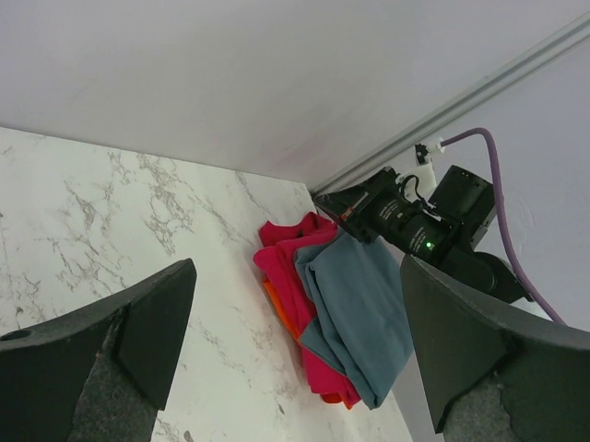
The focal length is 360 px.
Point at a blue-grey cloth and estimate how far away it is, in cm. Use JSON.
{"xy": [359, 335], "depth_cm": 43.5}
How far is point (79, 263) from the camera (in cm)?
32.6
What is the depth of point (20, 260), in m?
0.291
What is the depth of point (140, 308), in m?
0.099
